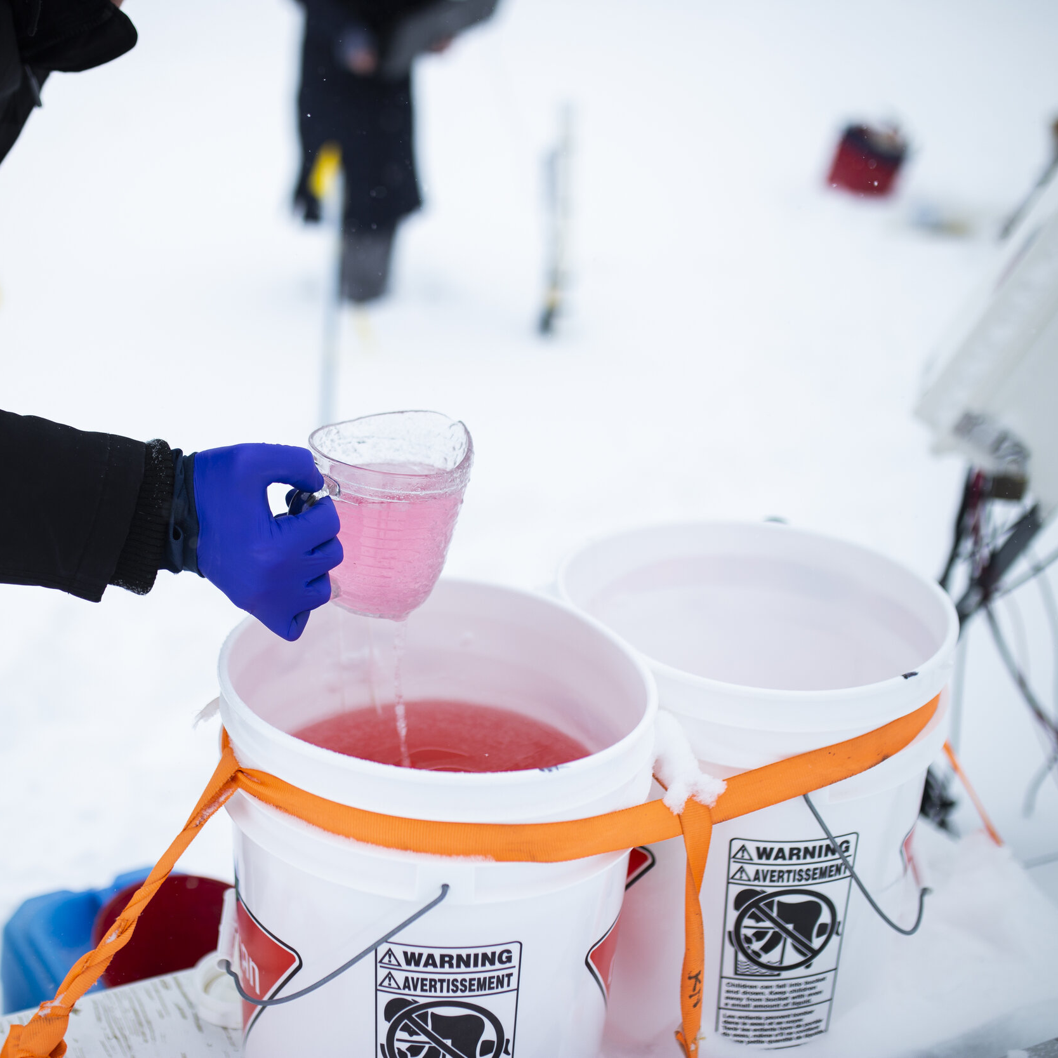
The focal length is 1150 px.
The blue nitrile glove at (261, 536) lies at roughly 726 mm from the camera.
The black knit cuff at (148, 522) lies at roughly 715 mm from the camera.
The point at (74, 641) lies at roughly 2067 mm from the camera.
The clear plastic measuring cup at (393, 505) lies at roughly 780 mm from the camera.
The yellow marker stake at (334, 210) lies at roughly 2337 mm from the camera.
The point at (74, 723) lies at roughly 1870 mm from the camera.
